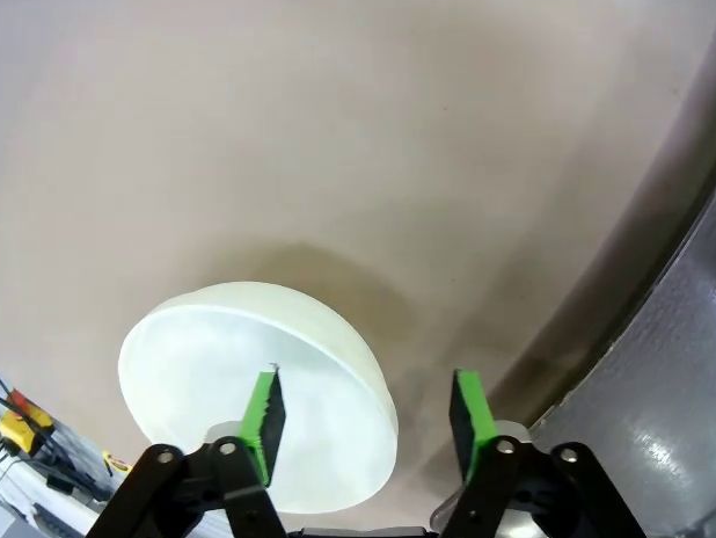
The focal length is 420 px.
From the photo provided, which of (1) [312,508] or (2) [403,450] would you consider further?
(2) [403,450]

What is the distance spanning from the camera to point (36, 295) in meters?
0.206

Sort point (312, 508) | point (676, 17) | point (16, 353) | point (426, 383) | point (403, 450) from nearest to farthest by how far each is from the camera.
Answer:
point (676, 17)
point (312, 508)
point (426, 383)
point (403, 450)
point (16, 353)

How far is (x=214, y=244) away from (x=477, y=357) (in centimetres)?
11.9

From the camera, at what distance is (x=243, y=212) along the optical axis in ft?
0.515

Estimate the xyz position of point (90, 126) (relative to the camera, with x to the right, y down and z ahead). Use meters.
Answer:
(-0.117, -0.063, 0.151)

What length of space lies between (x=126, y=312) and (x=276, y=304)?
0.120 metres

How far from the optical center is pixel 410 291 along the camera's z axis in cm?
16.0

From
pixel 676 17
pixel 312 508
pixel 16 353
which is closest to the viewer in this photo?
pixel 676 17

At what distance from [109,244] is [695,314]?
26.8cm

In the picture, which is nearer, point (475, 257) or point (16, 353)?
point (475, 257)

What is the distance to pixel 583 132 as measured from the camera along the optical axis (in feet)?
0.399

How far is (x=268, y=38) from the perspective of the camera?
126mm

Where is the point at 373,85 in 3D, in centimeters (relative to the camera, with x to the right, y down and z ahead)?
(0.5, -6.0, 12.8)

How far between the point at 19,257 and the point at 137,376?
0.139 metres

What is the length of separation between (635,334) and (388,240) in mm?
111

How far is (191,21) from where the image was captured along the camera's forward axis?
126 mm

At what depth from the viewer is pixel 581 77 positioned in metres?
0.113

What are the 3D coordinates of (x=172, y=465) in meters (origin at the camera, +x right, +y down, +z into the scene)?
(-0.046, 0.049, 0.089)

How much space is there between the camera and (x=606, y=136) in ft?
0.394

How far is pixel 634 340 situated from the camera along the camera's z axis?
148 mm

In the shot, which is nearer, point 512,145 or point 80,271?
point 512,145

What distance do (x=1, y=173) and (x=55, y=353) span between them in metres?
0.125
